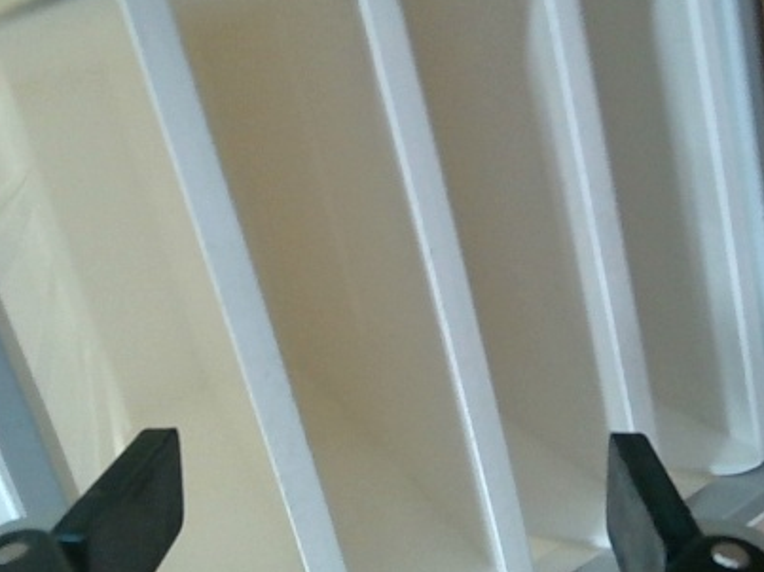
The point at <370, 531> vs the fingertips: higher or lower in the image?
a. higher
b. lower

b

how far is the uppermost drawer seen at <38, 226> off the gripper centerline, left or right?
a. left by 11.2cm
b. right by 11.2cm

a

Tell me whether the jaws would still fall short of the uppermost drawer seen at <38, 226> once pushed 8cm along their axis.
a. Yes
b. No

b

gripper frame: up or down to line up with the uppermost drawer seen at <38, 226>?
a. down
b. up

b

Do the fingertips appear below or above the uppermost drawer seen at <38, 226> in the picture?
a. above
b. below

b

